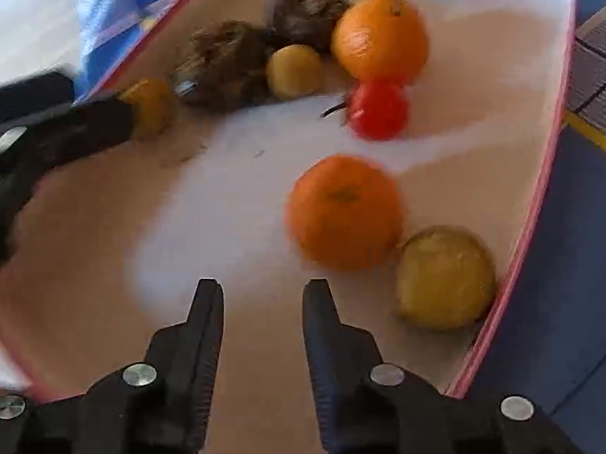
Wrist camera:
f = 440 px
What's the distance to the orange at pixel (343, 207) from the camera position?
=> around 5.2 inches
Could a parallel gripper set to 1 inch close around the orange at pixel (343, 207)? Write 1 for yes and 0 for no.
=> 0
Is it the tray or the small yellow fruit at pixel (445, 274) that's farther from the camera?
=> the tray
